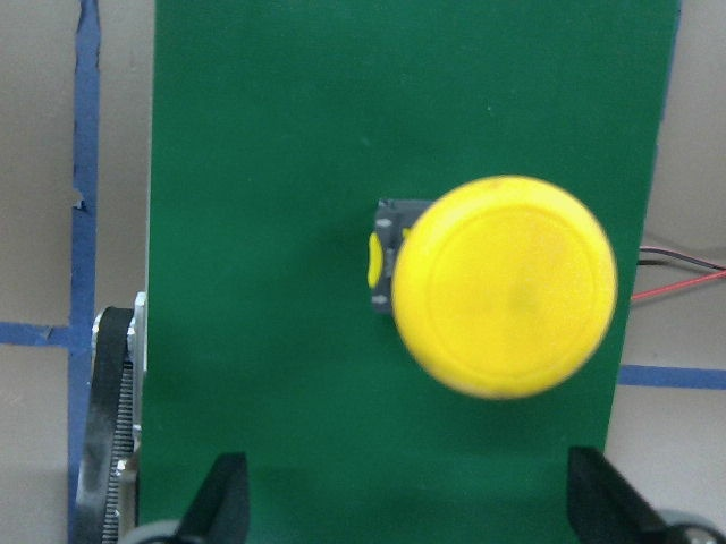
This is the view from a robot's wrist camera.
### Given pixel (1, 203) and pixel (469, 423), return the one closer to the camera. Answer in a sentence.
Pixel (469, 423) is nearer the lens.

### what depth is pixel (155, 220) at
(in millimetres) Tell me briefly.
Looks like 155 millimetres.

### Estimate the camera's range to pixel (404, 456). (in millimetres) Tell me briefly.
Estimated at 171 millimetres.

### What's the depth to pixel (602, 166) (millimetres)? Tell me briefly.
Somewhere near 159 millimetres.

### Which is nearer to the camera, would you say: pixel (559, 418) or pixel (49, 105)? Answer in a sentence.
It looks like pixel (559, 418) is nearer.

